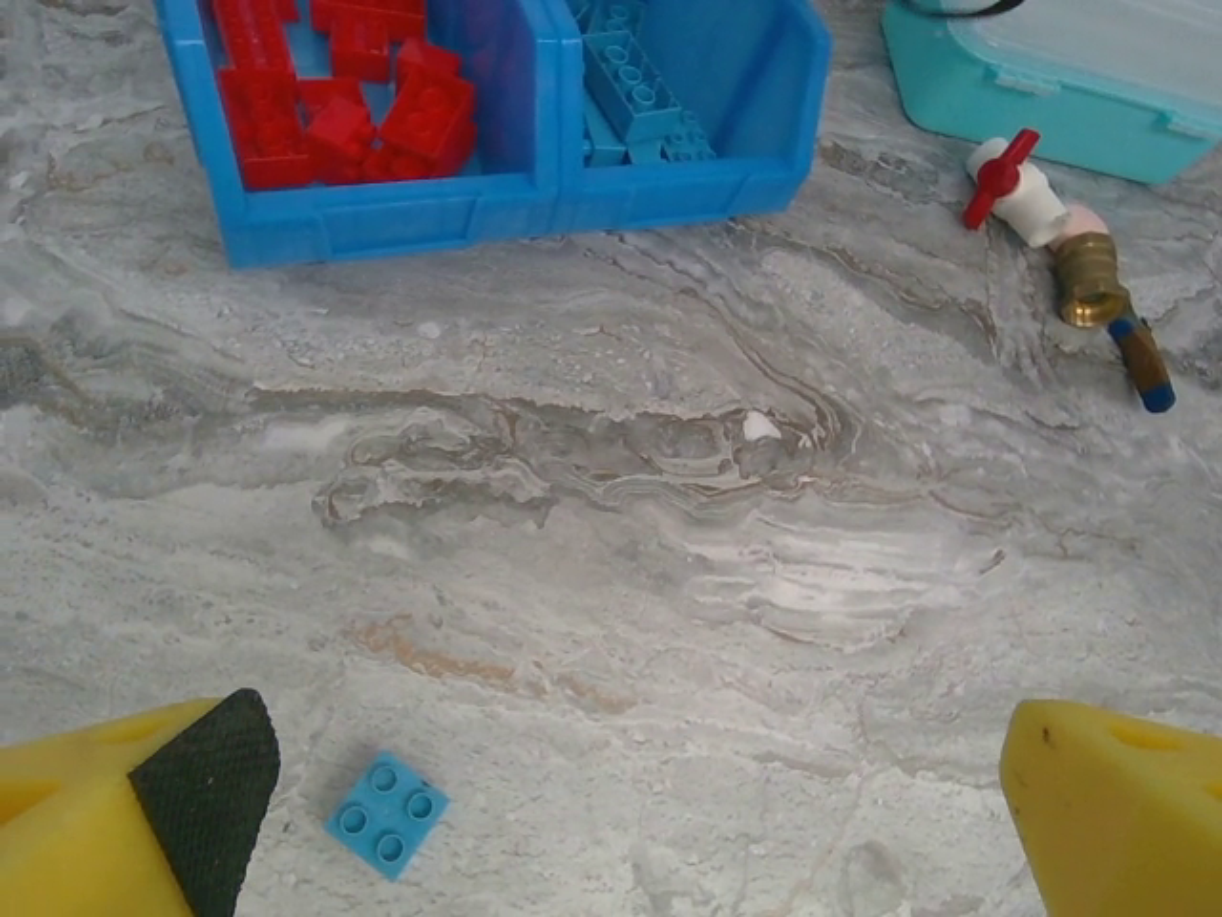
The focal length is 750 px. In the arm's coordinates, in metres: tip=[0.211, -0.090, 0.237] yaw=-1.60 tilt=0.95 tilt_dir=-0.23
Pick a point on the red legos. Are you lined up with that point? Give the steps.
Red legos: pixel (337, 107)
Spot straight below the gripper: (478, 812)
Gap right in the image ≈ -0.102 m
Gap up in the image ≈ 0.320 m
Image right, in the arm's axes = (cos(yaw), sin(yaw)) = (cos(-1.60), sin(-1.60)) = (-0.029, -1.000)
Image up, in the arm's axes = (-sin(yaw), cos(yaw)) = (1.000, -0.029)
Move = gap right * image right + gap up * image up = -0.102 * (-0.029, -1.000) + 0.320 * (1.000, -0.029) = (0.323, 0.093) m
New position = tip + move = (0.211, -0.090) + (0.323, 0.093) = (0.534, 0.003) m
Distance to move = sqrt(0.323^2 + 0.093^2) = 0.336 m
Lined up (within 0.02 m)? 0.336 >= 0.02, so no
